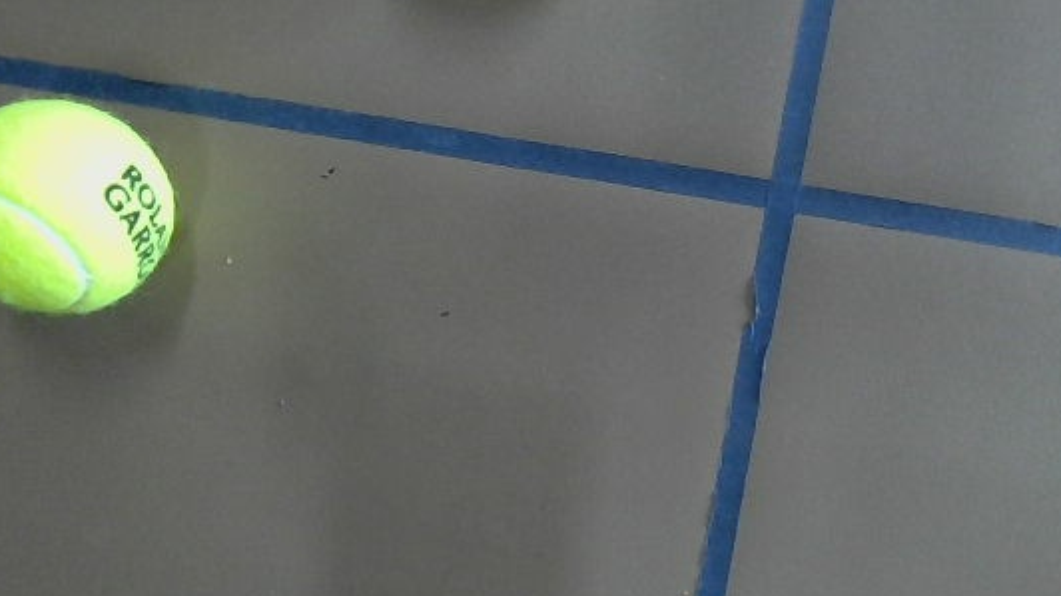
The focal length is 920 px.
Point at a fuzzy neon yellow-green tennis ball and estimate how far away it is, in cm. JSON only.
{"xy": [74, 196], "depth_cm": 27.6}
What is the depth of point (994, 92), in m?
0.313
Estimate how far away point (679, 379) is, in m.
0.322
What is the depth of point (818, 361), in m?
0.319
